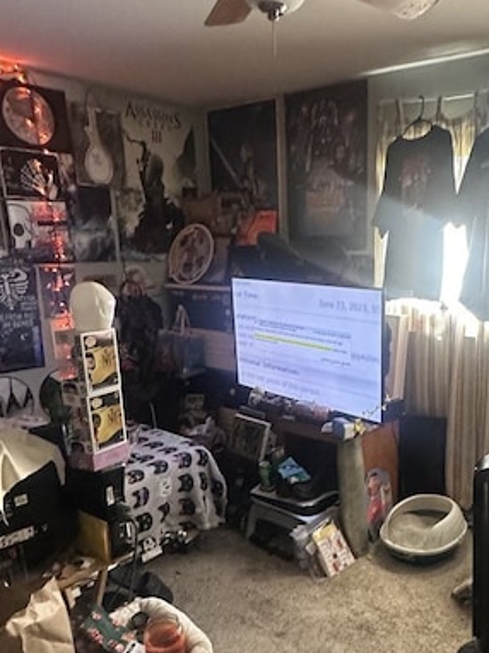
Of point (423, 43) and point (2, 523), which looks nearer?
point (2, 523)

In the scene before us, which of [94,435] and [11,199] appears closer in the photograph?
[94,435]

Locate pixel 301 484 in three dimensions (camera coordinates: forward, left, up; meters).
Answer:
(2.80, -0.29, -0.78)

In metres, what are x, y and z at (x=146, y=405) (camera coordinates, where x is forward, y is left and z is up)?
(3.64, 0.56, -0.51)

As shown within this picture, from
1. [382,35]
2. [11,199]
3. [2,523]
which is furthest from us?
[11,199]

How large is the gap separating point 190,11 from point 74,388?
1.39 m

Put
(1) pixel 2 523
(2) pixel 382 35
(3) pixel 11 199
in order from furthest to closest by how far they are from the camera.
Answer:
(3) pixel 11 199 > (2) pixel 382 35 > (1) pixel 2 523

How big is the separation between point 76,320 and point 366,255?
1588 millimetres

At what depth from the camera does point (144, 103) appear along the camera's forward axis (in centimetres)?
374

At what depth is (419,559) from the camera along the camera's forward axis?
8.22 ft

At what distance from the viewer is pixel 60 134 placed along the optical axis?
11.1 ft

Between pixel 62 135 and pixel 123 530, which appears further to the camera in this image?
pixel 62 135

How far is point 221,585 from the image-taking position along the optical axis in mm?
2514

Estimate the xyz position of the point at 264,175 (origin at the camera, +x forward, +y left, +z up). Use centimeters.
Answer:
(368, -15, 85)

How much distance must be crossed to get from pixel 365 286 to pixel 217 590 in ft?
5.08

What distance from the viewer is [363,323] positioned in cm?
258

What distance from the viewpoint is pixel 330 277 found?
10.00 feet

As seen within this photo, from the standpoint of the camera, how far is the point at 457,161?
2.79 m

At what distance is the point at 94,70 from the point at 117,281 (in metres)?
1.06

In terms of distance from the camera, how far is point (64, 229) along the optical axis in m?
3.43

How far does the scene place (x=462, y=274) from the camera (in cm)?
276

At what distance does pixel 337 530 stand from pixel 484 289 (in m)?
1.31

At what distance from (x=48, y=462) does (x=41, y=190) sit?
1.68 meters
